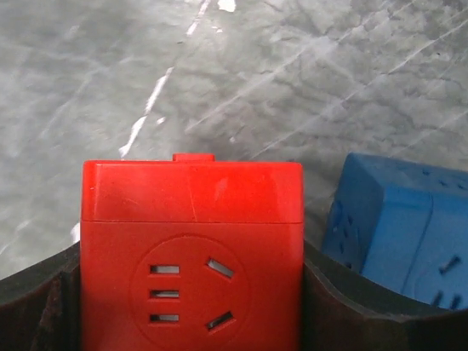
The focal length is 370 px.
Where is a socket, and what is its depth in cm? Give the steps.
Pixel: (190, 194)
Opposite edges: (80, 268), (302, 271)
Size in pixels = √((302 - 80)² + (271 - 268)²) = 222 px
Physical size ≈ 5.7 cm
Distance = focal length · physical size / size in pixels = 370 · 5.7 / 222 = 9.5 cm
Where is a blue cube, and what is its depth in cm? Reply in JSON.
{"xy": [441, 228], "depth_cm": 12.0}
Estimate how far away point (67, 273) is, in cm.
9.1
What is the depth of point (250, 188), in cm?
9.3
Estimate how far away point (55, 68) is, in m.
0.182
